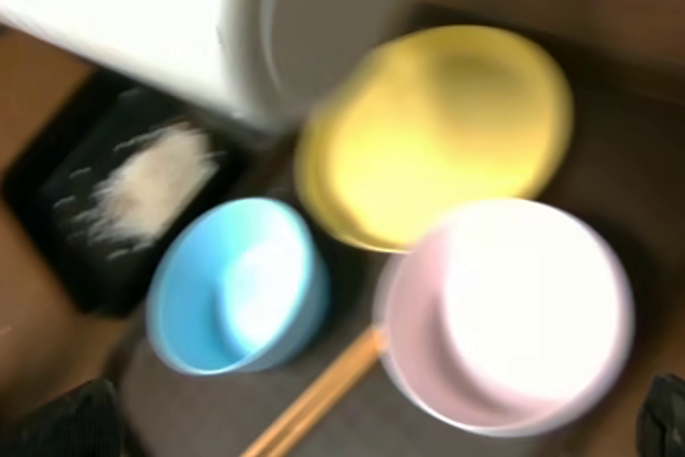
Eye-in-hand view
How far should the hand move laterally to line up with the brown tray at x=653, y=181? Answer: For the brown tray at x=653, y=181: 16.1 centimetres to the right.
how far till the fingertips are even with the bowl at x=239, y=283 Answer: About 26.9 centimetres along the axis.
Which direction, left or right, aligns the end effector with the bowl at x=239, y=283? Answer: Easy: left.
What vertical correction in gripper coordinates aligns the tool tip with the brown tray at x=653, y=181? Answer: The TCP, moving up or down in the gripper frame to center on the brown tray at x=653, y=181, needs to go 2.9 centimetres down.
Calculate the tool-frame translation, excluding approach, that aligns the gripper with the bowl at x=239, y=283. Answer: To line the gripper up with the bowl at x=239, y=283 in its own frame, it should move 9.9 centimetres to the left and 12.9 centimetres down.
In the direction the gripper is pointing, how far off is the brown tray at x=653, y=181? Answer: About 21.7 centimetres, forward only.
